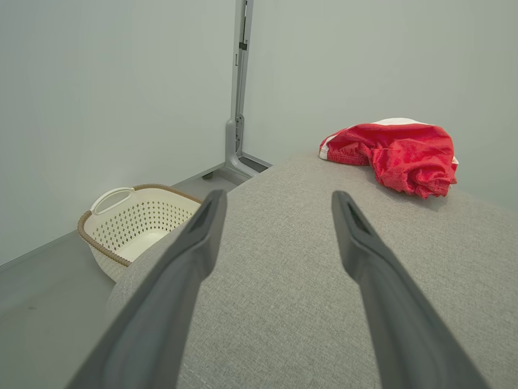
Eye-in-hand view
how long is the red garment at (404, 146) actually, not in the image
7.9 inches
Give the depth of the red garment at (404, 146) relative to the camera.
16.7 inches
